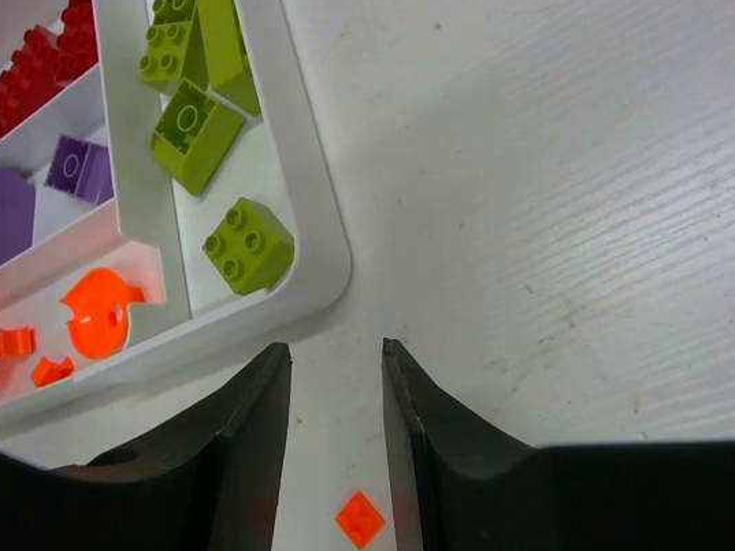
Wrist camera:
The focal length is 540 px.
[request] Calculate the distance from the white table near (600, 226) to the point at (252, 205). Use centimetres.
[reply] 14 cm
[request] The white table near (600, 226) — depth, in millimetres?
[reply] About 191 mm.
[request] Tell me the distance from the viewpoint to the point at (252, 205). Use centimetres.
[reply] Roughly 24 cm from the viewpoint.
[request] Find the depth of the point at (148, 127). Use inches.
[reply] About 11 in from the camera.
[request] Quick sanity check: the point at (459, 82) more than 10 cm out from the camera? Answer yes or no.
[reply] yes
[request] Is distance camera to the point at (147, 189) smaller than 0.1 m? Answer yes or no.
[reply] no
